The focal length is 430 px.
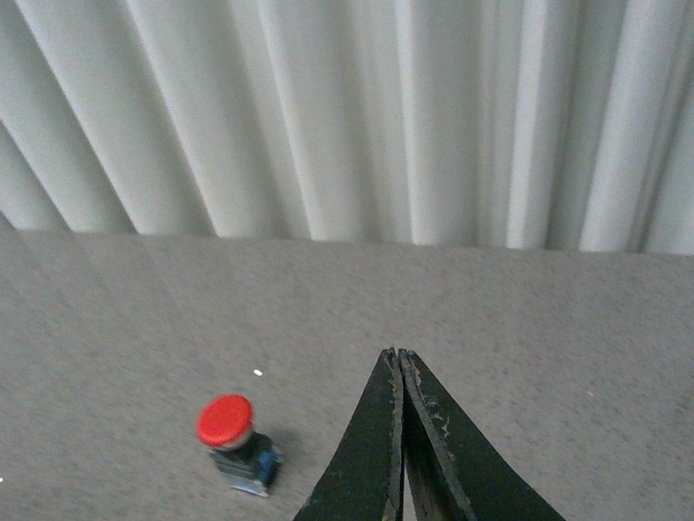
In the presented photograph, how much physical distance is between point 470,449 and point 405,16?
17.09 inches

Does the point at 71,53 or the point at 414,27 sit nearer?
the point at 414,27

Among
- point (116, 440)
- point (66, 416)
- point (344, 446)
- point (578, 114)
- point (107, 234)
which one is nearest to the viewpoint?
point (344, 446)

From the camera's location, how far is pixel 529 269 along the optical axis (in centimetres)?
47.7

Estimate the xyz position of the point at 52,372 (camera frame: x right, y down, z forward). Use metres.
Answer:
(-0.320, 0.116, 0.465)

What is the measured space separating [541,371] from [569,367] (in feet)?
0.080

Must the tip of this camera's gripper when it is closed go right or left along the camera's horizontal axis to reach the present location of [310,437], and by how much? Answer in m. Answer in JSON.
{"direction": "left", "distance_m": 0.038}

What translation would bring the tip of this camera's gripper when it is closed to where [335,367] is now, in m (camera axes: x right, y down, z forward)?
(-0.019, 0.074, 0.308)

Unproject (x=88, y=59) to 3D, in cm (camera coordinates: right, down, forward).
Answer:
(-31.5, -25.1, 52.0)

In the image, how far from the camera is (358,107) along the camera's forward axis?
0.519 meters

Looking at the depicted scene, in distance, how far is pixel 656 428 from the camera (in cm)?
31.2

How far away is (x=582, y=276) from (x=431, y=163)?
0.205m

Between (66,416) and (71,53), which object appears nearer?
(66,416)

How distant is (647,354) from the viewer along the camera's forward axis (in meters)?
0.365

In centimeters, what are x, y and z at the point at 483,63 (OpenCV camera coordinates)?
(14.4, -21.4, 45.4)

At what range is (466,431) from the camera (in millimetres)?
71

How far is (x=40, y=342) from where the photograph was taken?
51.2 centimetres

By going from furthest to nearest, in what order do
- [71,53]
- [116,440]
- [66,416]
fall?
1. [71,53]
2. [66,416]
3. [116,440]

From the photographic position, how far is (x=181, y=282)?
566 mm

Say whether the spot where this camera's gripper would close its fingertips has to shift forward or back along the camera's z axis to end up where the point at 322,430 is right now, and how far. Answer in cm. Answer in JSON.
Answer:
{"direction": "forward", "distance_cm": 25.6}

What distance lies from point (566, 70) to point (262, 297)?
0.397 metres

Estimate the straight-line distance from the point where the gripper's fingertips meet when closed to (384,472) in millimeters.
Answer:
38

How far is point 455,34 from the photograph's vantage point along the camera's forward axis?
42.8 centimetres

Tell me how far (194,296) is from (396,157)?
30.5cm

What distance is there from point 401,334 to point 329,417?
0.112 metres

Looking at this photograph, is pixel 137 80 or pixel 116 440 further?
pixel 137 80

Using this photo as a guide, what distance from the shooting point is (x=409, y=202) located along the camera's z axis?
0.552 metres
